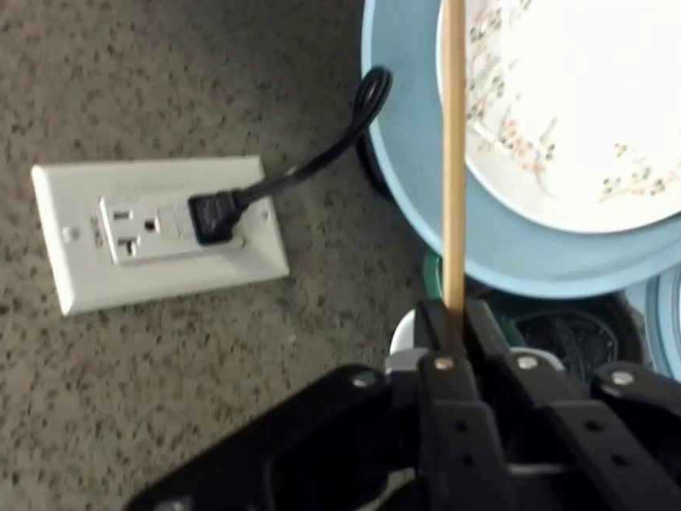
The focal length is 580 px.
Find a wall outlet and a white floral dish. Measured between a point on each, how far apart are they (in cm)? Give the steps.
Wall outlet: pixel (129, 257), depth ≈ 26.8 cm
White floral dish: pixel (634, 93), depth ≈ 24.3 cm
Offset across the image ≈ 23.2 cm
Depth offset = 26.8 − 24.3 = 2.5 cm
Straight-line distance = √(offset across the image² + depth offset²) = √(23.2² + 2.5²) = 23.3 cm
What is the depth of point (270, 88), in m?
0.337
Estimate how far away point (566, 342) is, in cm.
29.3
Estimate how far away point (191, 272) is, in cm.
28.4
